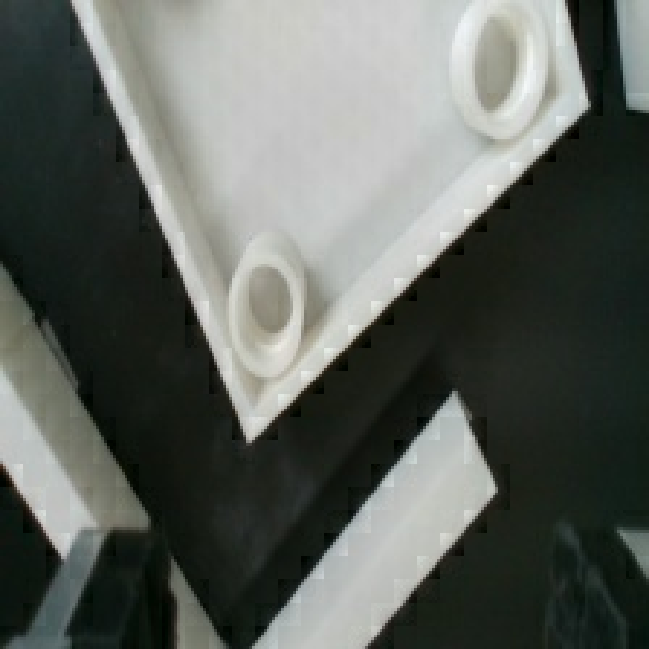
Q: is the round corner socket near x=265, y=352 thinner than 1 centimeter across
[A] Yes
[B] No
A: B
